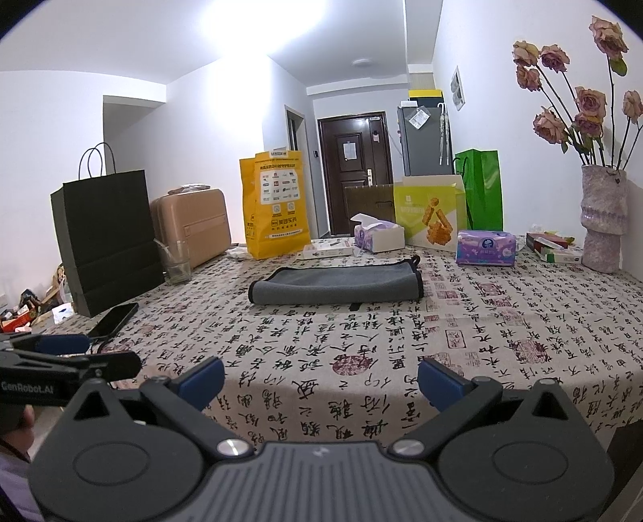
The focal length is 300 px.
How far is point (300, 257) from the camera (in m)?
0.815
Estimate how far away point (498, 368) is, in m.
0.268
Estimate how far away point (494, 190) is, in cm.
67.4
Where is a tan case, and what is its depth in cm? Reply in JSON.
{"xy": [195, 218], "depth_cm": 82.7}
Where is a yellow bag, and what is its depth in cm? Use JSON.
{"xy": [275, 218], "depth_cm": 82.2}
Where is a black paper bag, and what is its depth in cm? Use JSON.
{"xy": [101, 216], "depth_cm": 54.9}
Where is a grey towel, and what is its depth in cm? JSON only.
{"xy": [373, 283], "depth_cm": 47.3}
